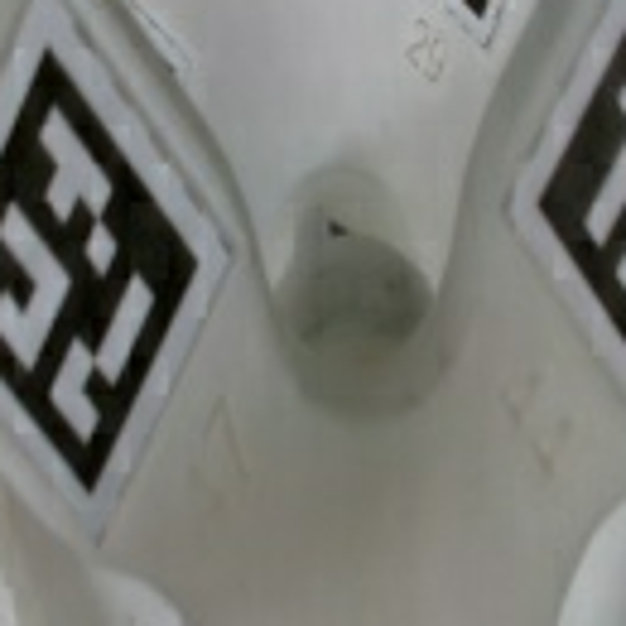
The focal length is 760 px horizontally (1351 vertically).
(1) From this vantage point, how far off is point 387,122?
Solution: about 19.3cm
(2) Depth estimate for point 146,117, please.
Solution: about 7.9cm
(3) How far are point 503,310 and point 127,262 from each other?
Solution: about 4.0cm
(4) How far does point 585,455 lie from the point of view of this shot?
Solution: about 8.5cm
(5) Could you estimate how far point 522,60 is from the camera?
Solution: about 8.7cm
(6) What's the distance from my viewpoint to point 127,262?
Solution: about 8.0cm
